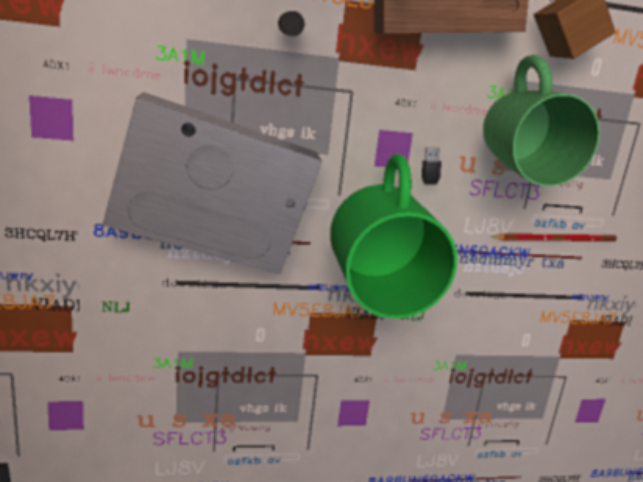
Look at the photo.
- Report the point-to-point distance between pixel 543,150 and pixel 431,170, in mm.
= 104
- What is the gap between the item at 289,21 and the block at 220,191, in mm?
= 80
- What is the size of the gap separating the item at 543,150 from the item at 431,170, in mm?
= 42
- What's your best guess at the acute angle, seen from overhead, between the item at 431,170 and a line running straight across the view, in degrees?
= 90
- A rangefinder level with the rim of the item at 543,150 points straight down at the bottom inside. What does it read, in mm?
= 68
